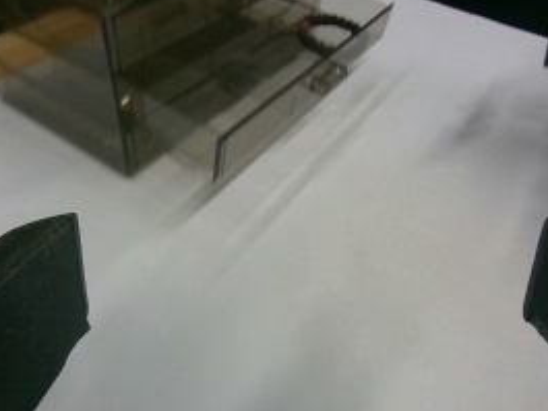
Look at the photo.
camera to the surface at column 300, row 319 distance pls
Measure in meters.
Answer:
Somewhere near 0.229 m.
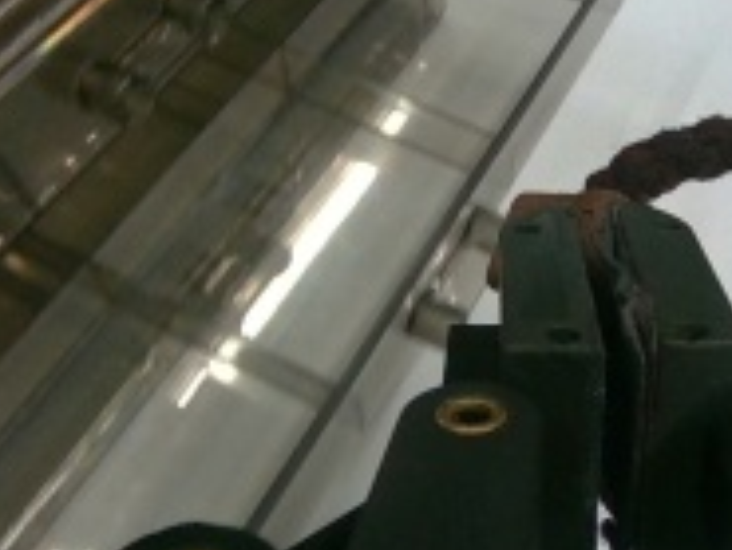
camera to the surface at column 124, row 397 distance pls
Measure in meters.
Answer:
Somewhere near 0.230 m.
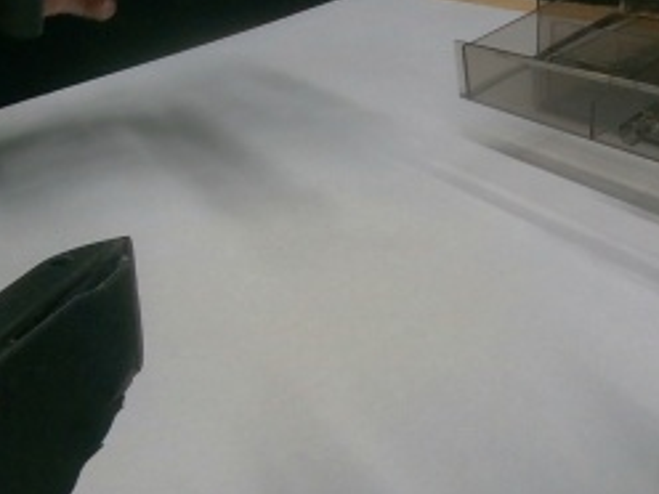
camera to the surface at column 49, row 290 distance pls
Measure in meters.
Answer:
Somewhere near 0.076 m.
